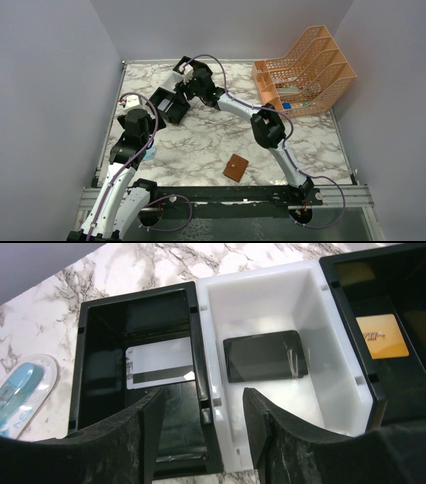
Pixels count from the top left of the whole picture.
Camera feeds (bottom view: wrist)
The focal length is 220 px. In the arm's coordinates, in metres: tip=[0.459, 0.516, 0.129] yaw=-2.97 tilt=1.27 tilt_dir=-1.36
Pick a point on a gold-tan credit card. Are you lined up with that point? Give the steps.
Gold-tan credit card: at (381, 336)
Going straight down, the gripper lands at: (209, 400)
Offset right in the image ≈ 0.196 m
Offset up in the image ≈ 0.086 m
Image right, in the arm's axes = (cos(yaw), sin(yaw)) = (cos(-2.97), sin(-2.97)) = (-0.985, -0.171)
Image up, in the arm's axes = (-sin(yaw), cos(yaw)) = (0.171, -0.985)
Move = offset right · image right + offset up · image up = 0.196 · (-0.985, -0.171) + 0.086 · (0.171, -0.985) = (-0.178, -0.118) m
Goal = tip + move = (0.459, 0.516) + (-0.178, -0.118) = (0.281, 0.398) m
Length of the move = √((-0.178)² + (-0.118)²) = 0.214 m
Lined up (within 0.02 m)? 0.214 ≥ 0.02, so no
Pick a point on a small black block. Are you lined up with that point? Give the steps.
Small black block: at (264, 356)
Going straight down, the gripper lands at: (209, 400)
Offset right in the image ≈ 0.058 m
Offset up in the image ≈ 0.067 m
Image right, in the arm's axes = (cos(yaw), sin(yaw)) = (cos(-2.97), sin(-2.97)) = (-0.985, -0.171)
Image up, in the arm's axes = (-sin(yaw), cos(yaw)) = (0.171, -0.985)
Move = offset right · image right + offset up · image up = 0.058 · (-0.985, -0.171) + 0.067 · (0.171, -0.985) = (-0.046, -0.076) m
Goal = tip + move = (0.459, 0.516) + (-0.046, -0.076) = (0.413, 0.440) m
Length of the move = √((-0.046)² + (-0.076)²) = 0.089 m
Lined up (within 0.02 m)? 0.089 ≥ 0.02, so no
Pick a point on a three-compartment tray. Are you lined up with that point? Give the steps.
Three-compartment tray: at (203, 343)
Going straight down, the gripper lands at: (209, 400)
Offset right in the image ≈ -0.004 m
Offset up in the image ≈ 0.051 m
Image right, in the arm's axes = (cos(yaw), sin(yaw)) = (cos(-2.97), sin(-2.97)) = (-0.985, -0.171)
Image up, in the arm's axes = (-sin(yaw), cos(yaw)) = (0.171, -0.985)
Move = offset right · image right + offset up · image up = -0.004 · (-0.985, -0.171) + 0.051 · (0.171, -0.985) = (0.013, -0.050) m
Goal = tip + move = (0.459, 0.516) + (0.013, -0.050) = (0.472, 0.466) m
Length of the move = √(0.013² + (-0.050)²) = 0.052 m
Lined up (within 0.02 m)? 0.052 ≥ 0.02, so no
